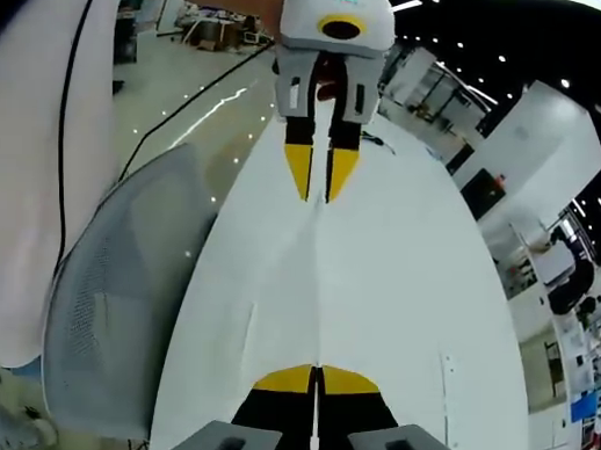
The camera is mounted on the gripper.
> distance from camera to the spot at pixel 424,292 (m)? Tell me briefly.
Measured from the camera, the spot at pixel 424,292 is 0.571 metres away.
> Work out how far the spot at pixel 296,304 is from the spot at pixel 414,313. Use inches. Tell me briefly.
Straight-line distance, the spot at pixel 296,304 to the spot at pixel 414,313: 11.9 inches.
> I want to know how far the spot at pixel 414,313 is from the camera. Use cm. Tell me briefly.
Along the camera's viewing axis, the spot at pixel 414,313 is 51.1 centimetres out.
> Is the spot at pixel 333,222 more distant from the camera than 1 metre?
no
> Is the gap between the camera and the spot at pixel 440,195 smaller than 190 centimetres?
yes
